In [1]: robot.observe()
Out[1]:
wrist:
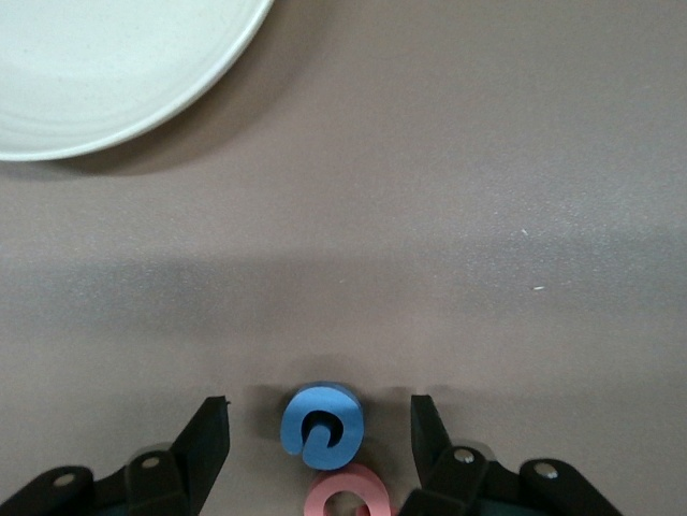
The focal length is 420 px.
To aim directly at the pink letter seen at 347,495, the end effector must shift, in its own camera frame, down.
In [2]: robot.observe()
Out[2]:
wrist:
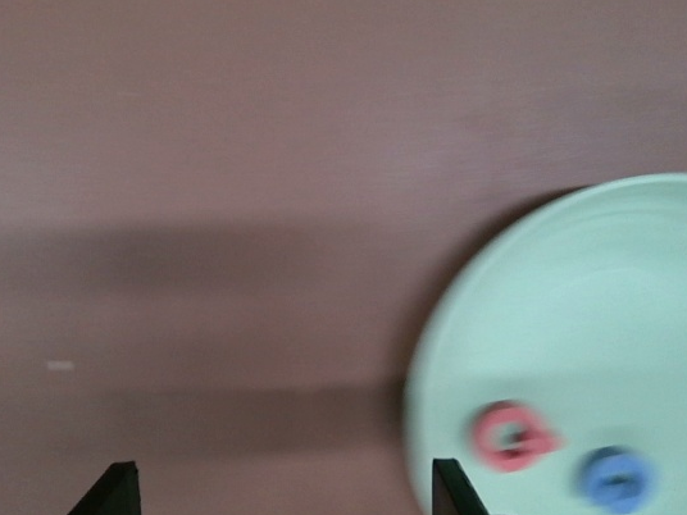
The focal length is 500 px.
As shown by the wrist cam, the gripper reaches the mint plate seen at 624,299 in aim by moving up.
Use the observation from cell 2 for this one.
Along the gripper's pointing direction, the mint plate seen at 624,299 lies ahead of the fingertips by 6 cm.
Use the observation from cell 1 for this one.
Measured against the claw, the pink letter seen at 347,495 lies right.
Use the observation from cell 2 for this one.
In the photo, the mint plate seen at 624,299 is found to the right of the gripper.
